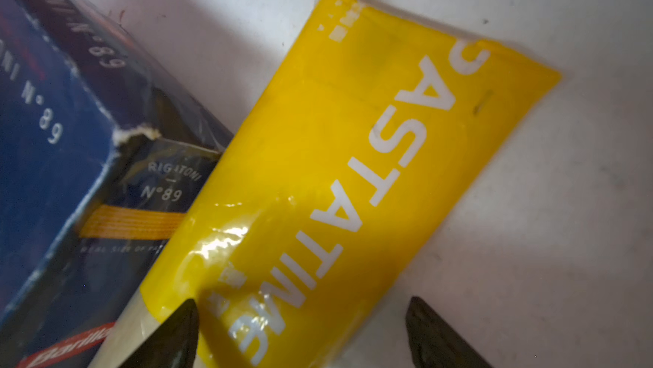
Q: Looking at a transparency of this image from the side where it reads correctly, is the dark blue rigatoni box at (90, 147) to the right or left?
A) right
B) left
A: B
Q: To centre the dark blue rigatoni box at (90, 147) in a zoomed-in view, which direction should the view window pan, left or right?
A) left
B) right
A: A
